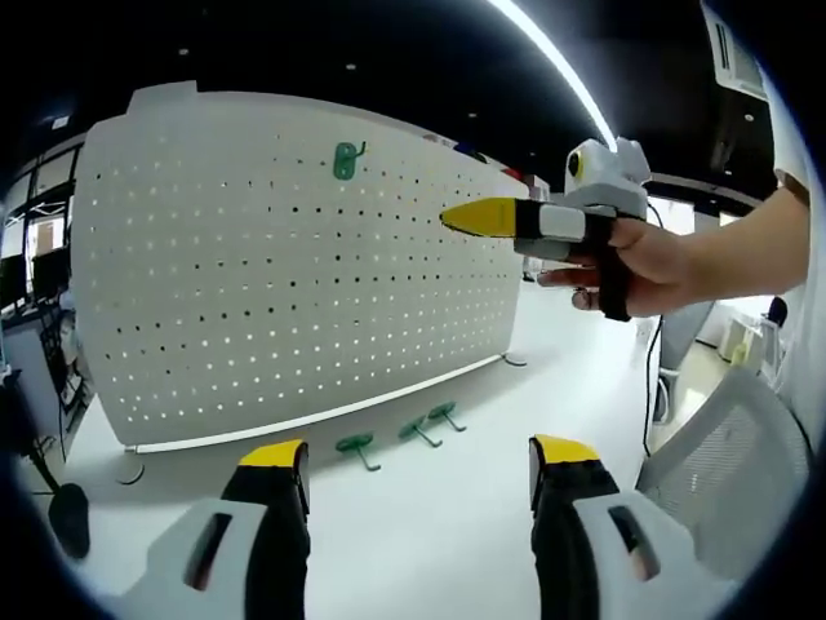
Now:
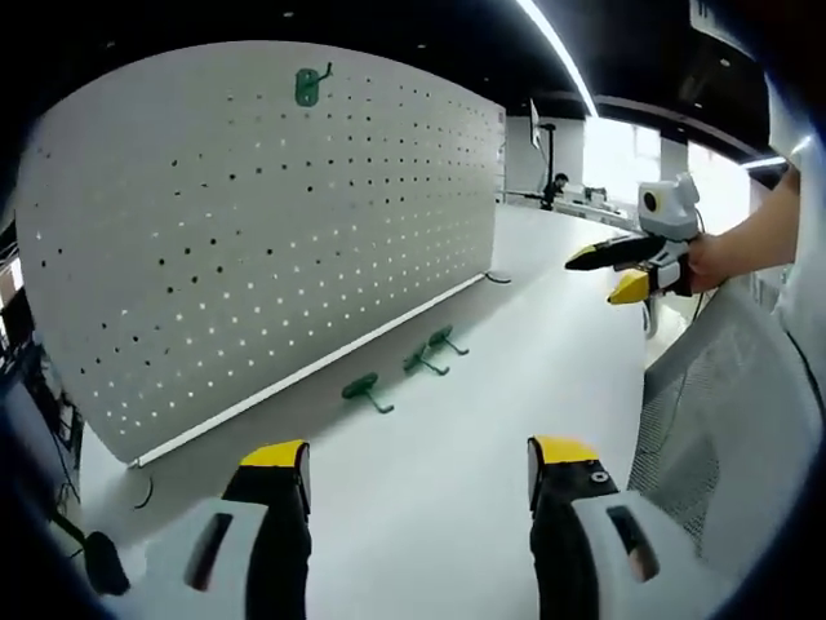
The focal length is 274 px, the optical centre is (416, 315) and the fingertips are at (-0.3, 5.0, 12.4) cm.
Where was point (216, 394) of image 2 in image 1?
[222, 417]
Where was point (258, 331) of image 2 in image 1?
[272, 374]
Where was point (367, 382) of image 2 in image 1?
[362, 440]
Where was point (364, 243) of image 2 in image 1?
[382, 314]
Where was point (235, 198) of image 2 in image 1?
[267, 253]
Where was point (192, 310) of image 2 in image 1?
[217, 341]
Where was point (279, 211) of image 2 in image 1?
[306, 273]
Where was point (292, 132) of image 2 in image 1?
[327, 202]
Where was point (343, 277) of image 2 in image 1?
[358, 342]
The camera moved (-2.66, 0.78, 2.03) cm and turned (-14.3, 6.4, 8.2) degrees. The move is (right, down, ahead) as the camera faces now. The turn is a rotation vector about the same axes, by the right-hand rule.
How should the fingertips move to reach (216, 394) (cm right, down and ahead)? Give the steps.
Same point in image 1: (222, 417)
Lens distortion: too large to triangulate
Depth by eye ≈ 21.8 cm
Right of the camera ≈ -20.7 cm
Down from the camera ≈ 8.2 cm
From the fingertips = (right, down, depth) − fingertips = (-20.7, 8.2, 21.8) − (-0.3, 5.0, 12.4) = (-20.4, 3.2, 9.4) cm
Between the fingers? no
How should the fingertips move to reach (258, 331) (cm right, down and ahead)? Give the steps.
Same point in image 1: (272, 374)
Lens distortion: too large to triangulate
Depth by eye ≈ 24.3 cm
Right of the camera ≈ -15.9 cm
Down from the camera ≈ 1.6 cm
From the fingertips = (right, down, depth) − fingertips = (-15.9, 1.6, 24.3) − (-0.3, 5.0, 12.4) = (-15.6, -3.4, 11.9) cm
Between the fingers? no
